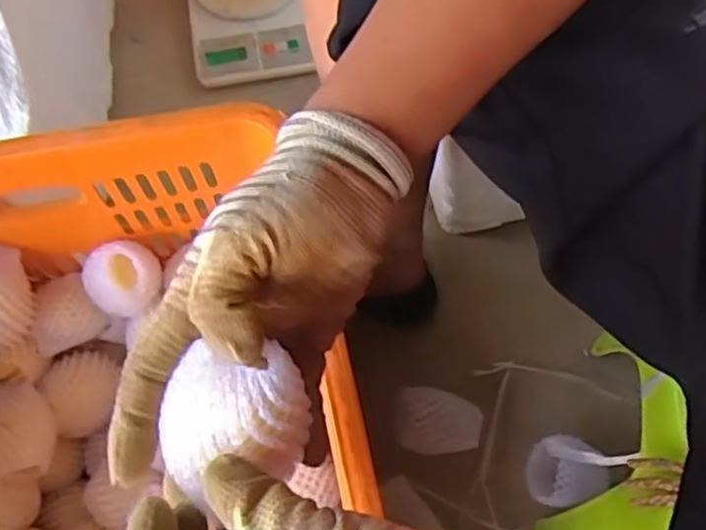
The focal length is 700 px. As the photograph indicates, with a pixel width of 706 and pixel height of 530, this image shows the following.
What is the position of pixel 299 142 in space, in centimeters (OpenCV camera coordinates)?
(-2.2, -5.3, 30.0)

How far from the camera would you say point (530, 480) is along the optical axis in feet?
2.06

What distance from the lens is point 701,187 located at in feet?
1.21

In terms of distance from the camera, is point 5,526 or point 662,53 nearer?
point 662,53

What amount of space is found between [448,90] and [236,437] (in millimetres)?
177

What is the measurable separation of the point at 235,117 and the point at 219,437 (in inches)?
10.11

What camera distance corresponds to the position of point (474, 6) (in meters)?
0.30

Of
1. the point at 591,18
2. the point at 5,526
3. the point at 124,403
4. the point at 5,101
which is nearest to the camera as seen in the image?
the point at 124,403

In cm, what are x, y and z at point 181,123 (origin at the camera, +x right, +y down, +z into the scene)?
(-11.4, -9.5, 47.1)

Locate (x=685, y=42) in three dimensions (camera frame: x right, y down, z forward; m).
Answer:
(0.181, -0.121, 0.364)

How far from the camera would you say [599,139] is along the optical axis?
1.271 ft

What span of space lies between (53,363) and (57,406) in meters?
0.04

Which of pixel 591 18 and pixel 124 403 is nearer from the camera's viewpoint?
pixel 124 403

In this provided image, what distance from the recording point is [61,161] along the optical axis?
474 millimetres

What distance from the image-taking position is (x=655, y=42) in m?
0.37

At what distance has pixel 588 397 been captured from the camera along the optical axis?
2.240 ft

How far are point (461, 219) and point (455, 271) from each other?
0.06 meters

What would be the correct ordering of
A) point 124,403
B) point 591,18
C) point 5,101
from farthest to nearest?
point 5,101 > point 591,18 > point 124,403

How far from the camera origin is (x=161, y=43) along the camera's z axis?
35.50 inches

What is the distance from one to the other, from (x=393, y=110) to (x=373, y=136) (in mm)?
17

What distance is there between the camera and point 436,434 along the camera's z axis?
656 millimetres

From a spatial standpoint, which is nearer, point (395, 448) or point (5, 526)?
point (5, 526)

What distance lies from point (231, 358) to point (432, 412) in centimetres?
41.6
